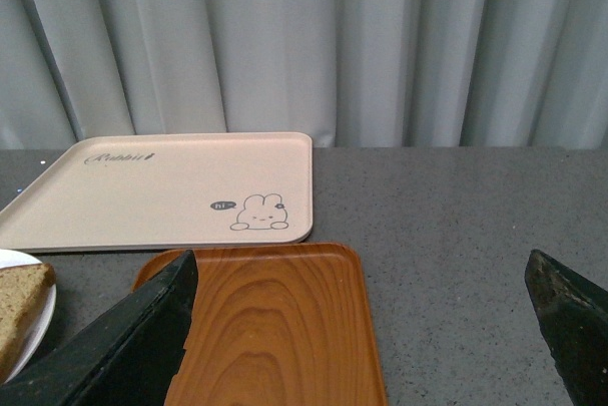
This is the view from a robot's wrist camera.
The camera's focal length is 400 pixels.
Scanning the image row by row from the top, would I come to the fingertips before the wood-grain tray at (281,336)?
Yes.
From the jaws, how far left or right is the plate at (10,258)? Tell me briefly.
31.9 cm left, more or less.
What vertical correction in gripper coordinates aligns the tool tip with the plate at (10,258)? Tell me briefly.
Move 20.4 cm down.
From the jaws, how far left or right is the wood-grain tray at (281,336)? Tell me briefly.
4.2 cm left, more or less.
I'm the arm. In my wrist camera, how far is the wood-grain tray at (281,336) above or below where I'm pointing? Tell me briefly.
Approximately 22.7 cm down.
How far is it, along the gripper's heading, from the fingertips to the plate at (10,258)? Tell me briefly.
Roughly 22.1 cm.
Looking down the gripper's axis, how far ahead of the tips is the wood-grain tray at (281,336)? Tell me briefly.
15.0 cm along the approach axis.
